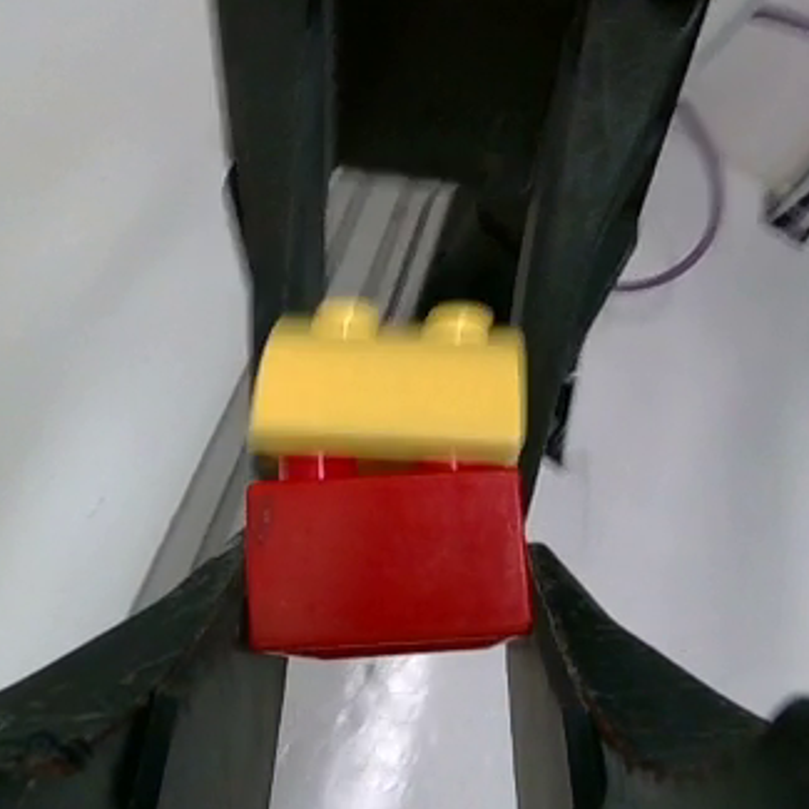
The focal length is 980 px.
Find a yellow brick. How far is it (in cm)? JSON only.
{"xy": [352, 387], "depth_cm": 11.7}
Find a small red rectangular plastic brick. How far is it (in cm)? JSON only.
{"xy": [397, 561], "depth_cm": 11.2}
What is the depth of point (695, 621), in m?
0.574
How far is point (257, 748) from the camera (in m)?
0.117
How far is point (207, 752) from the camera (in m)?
0.090
